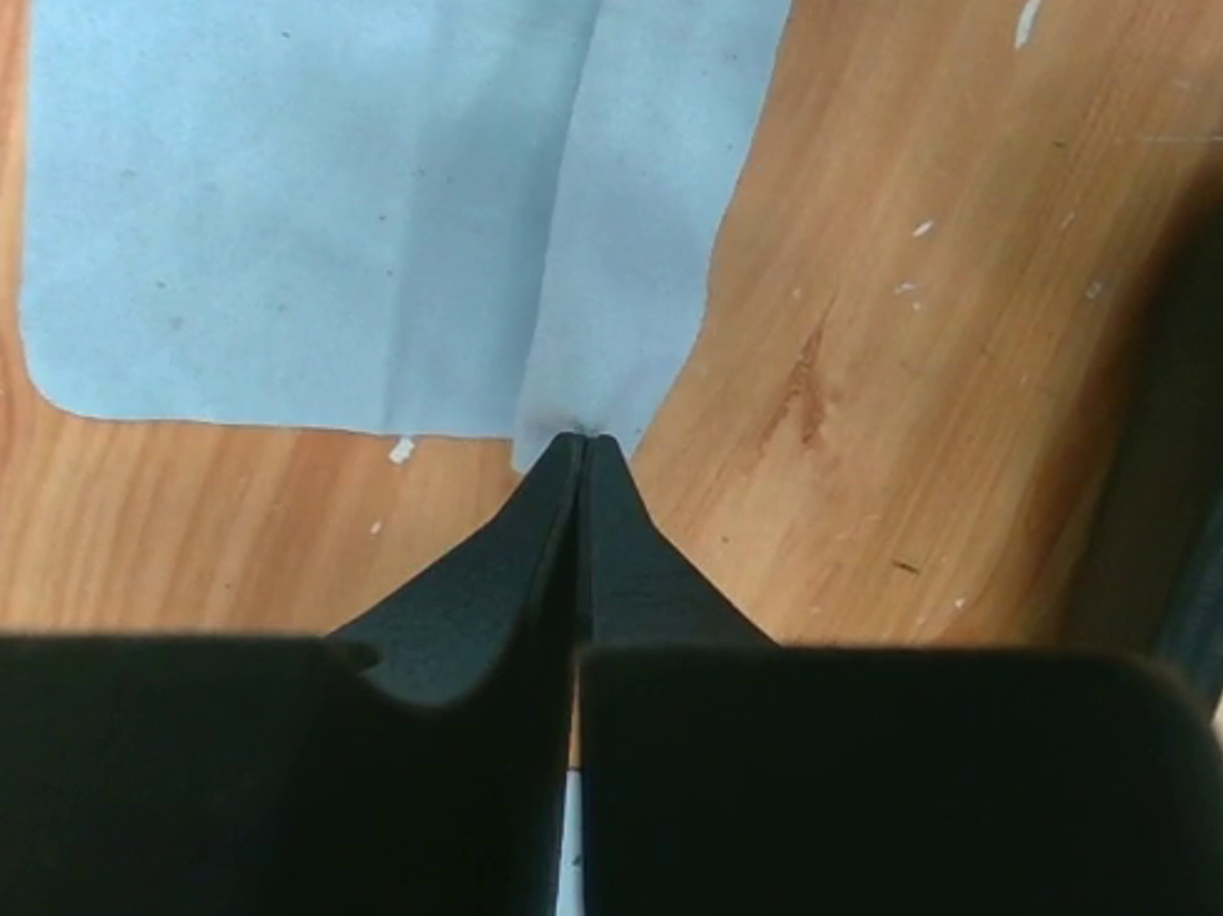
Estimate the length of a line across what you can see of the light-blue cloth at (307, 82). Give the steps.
Physical span ≈ 10.5 cm
Edge pixels: (30, 74), (761, 97)
Apparent span = √((761 - 30)² + (97 - 74)²) = 731 px
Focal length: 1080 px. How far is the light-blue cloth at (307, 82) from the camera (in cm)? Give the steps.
Depth = focal length × physical span / apparent span = 1080 × 10.5 / 731 = 15.5 cm
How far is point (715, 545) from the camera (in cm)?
20.0
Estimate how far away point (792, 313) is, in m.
0.19
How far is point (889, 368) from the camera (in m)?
0.20
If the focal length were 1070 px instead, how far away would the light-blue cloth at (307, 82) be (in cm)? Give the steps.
Depth = focal length × physical span / apparent span = 1070 × 10.5 / 731 = 15.4 cm
